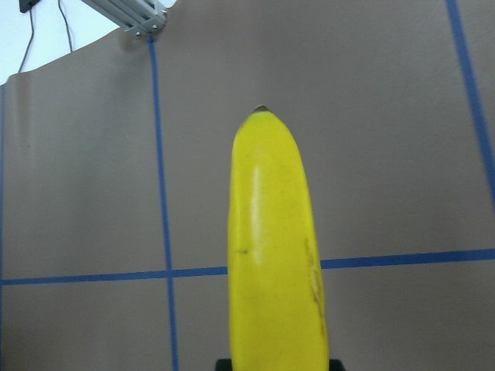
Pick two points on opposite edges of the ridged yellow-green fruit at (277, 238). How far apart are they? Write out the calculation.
True size ≈ 3.7 cm
Endpoints: (229, 240), (316, 238)
Size in the image = √((316 - 229)² + (240 - 238)²) = 87 px
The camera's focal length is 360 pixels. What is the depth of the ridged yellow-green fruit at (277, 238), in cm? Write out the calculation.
Depth = focal length × true size / size in the image = 360 × 3.7 / 87 = 15.3 cm
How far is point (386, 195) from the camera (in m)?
0.380
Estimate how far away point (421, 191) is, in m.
0.366
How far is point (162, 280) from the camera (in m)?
0.497
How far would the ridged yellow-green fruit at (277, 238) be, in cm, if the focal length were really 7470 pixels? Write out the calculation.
Depth = focal length × true size / size in the image = 7470 × 3.7 / 87 = 317.7 cm
